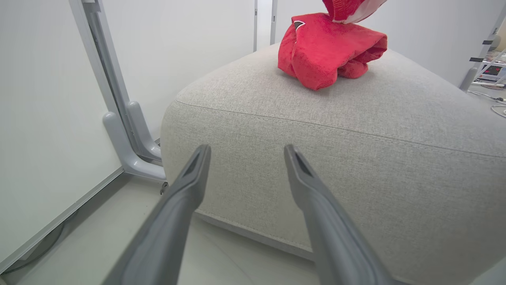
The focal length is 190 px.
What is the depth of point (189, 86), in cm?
36.0
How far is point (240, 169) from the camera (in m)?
0.285
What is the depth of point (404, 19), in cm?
100.4
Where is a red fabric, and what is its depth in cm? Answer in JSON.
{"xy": [329, 48], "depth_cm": 26.7}
